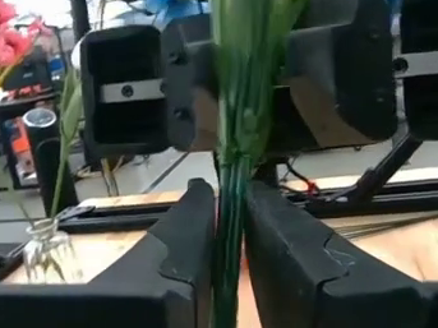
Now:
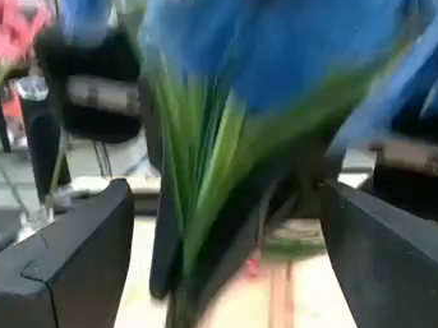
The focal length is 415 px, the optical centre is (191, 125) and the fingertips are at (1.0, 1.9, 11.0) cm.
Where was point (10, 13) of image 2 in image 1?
[7, 25]
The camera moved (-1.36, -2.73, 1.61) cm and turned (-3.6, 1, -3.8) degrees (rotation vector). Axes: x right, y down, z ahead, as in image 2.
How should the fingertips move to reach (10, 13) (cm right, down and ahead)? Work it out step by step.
In image 1: (7, 25)
Lens distortion: small
Corrected for the turn = (7, 25) rotated by (3.6, -1, 3.8) degrees = (3, -17)
Disparity in y = -17 − 13 = -30 px
Pixels from centre = -17 − 125 = -142 px
Depth = (focal length × move down − pixels from centre × move ahead) / disparity = (415 × (-2.73) − (-142) × 1.61) / (-30) = (-1132.95 − (-228.62)) / (-30) = -904.33 / (-30) = 30.1 cm
Right of the camera ≈ -13.2 cm
Down from the camera ≈ -8.2 cm
From the fingertips = (right, down, depth) − fingertips = (-13.2, -8.2, 30.1) − (1.0, 1.9, 11.0) = (-14.2, -10.1, 19.1) cm
Would closing now pinch that exact spot? no
